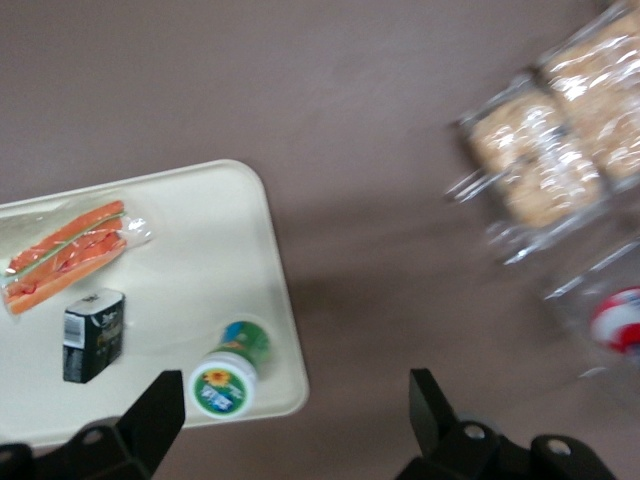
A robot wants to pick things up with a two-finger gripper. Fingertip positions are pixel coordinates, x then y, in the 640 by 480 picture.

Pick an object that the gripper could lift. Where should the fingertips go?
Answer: [[192, 351], [269, 389]]

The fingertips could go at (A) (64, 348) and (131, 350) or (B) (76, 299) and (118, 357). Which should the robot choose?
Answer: A

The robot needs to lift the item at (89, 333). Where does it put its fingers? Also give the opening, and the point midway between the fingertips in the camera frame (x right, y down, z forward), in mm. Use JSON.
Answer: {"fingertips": [[61, 322], [135, 340]], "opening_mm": 75, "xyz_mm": [-221, 89, 374]}

